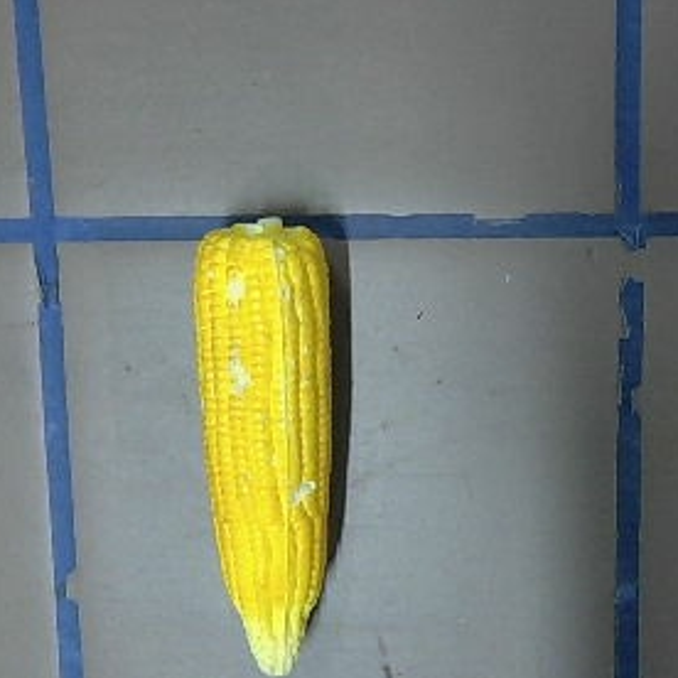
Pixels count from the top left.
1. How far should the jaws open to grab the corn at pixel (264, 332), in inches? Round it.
2 in
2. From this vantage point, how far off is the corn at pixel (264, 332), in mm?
422 mm
